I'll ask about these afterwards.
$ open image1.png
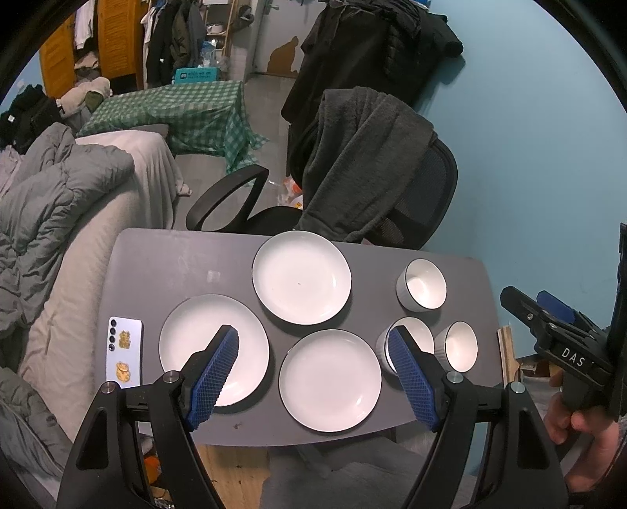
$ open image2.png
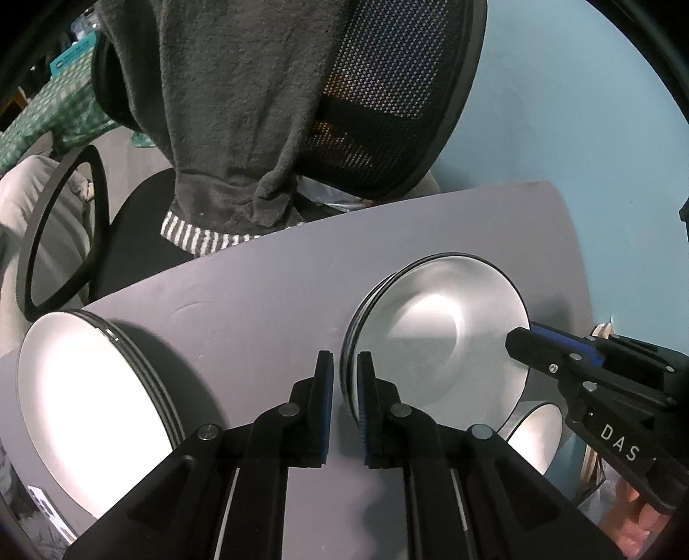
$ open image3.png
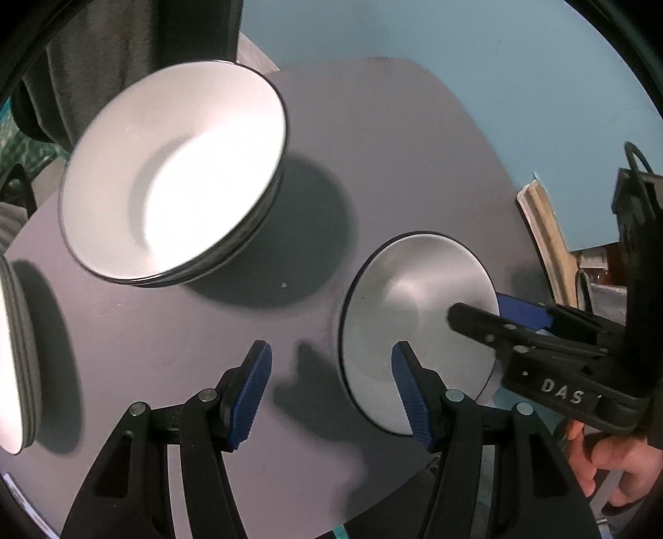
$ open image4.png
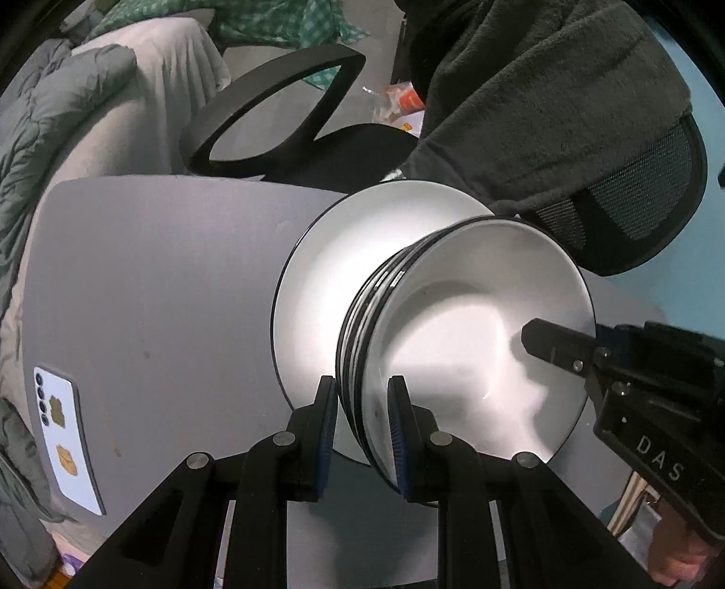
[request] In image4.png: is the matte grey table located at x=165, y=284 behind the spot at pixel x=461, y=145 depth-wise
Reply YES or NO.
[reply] NO
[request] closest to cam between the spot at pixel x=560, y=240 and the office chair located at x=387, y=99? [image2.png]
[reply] the office chair located at x=387, y=99
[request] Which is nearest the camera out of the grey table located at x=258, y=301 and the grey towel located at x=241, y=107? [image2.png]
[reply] the grey table
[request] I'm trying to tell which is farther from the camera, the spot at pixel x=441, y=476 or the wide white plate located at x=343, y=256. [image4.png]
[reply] the wide white plate located at x=343, y=256
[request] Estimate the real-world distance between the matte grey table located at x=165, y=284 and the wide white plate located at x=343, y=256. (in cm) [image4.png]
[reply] 13.3cm
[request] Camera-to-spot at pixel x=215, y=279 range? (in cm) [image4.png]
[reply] 18.0cm
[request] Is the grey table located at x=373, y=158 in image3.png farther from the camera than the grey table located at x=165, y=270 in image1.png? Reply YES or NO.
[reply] NO
